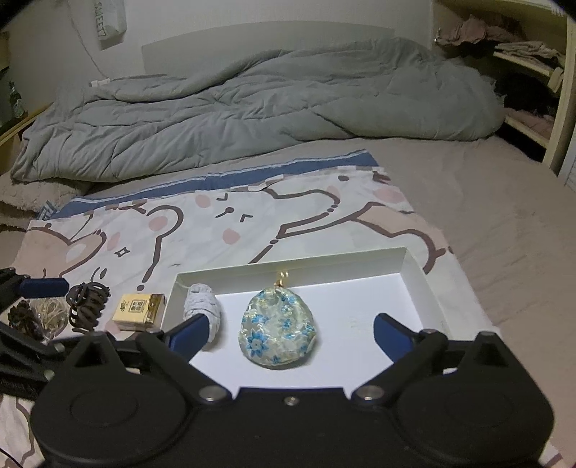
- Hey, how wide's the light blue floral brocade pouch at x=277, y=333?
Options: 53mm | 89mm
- 89mm
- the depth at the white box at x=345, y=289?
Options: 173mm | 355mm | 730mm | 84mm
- 355mm
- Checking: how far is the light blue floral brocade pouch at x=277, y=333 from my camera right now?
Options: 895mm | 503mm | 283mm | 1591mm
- 283mm
